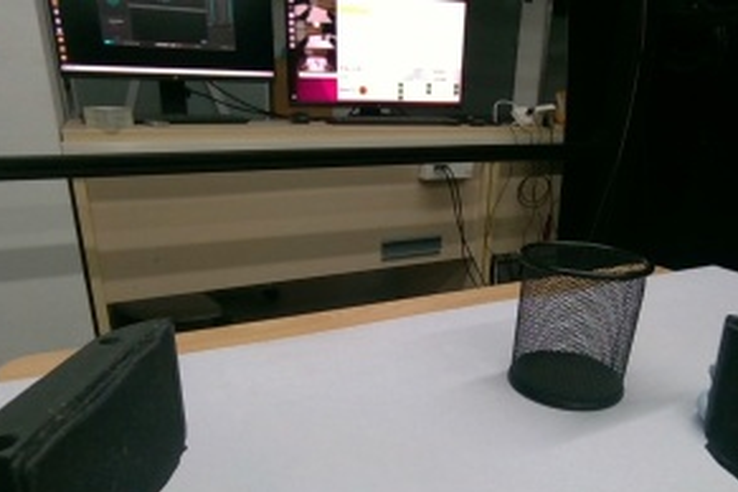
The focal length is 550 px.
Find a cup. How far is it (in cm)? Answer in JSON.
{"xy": [582, 277], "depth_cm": 33.7}
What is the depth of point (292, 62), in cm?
170.0
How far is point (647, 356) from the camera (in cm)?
45.6
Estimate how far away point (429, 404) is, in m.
0.375
